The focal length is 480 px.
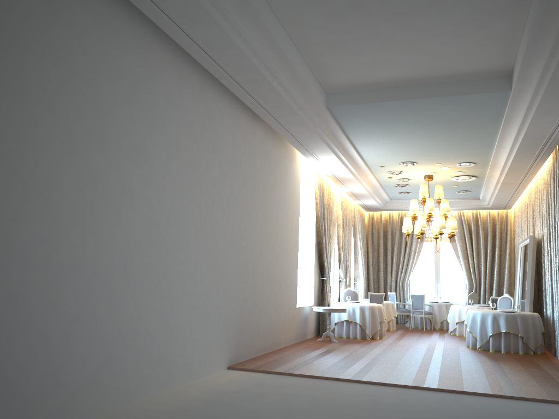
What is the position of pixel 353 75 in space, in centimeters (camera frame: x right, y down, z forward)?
(116, -211, 759)

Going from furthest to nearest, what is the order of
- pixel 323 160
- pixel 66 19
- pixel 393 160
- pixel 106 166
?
pixel 393 160, pixel 323 160, pixel 106 166, pixel 66 19

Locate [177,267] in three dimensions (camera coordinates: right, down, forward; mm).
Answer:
(-1277, 722, 6071)

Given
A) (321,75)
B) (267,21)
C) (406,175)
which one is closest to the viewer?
(267,21)

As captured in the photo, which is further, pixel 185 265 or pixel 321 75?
pixel 321 75

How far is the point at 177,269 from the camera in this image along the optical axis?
19.9 feet

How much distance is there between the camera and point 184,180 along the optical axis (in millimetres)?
6252

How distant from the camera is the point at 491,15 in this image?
19.0 feet

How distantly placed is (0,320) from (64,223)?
969 millimetres

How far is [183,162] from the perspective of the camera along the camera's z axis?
6.25 m

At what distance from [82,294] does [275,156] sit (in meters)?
5.62

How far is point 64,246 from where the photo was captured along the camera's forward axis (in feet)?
14.1

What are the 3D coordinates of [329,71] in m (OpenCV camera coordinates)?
(0.77, -2.14, 7.49)

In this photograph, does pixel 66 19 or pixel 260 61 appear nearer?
pixel 66 19

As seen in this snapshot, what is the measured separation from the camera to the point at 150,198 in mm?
5543

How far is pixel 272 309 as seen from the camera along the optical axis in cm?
925

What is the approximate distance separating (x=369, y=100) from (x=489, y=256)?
35.4ft

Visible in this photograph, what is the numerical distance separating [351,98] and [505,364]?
17.9 feet

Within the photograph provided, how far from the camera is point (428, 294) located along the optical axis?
2360 centimetres

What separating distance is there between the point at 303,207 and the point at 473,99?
557 centimetres

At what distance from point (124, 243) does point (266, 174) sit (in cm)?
429

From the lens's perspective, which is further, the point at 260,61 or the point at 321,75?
the point at 321,75

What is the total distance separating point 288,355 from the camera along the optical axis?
28.7ft
